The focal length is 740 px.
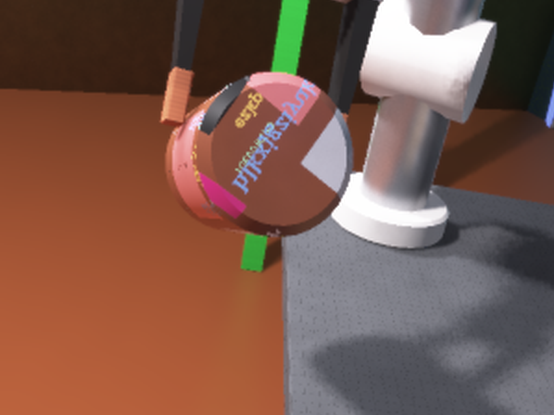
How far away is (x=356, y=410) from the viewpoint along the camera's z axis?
1.847ft

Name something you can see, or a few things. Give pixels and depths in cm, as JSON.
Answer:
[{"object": "jar", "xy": [262, 158], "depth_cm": 37.0}]

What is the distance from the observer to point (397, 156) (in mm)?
815

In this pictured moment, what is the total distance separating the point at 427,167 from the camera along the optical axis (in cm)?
82.4

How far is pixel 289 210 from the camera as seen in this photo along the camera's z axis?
0.374 metres

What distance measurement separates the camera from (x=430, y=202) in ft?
2.881

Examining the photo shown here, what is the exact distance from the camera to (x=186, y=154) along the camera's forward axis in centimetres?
39.5

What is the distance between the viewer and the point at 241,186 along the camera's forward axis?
1.206ft

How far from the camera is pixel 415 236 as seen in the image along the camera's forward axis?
825 millimetres
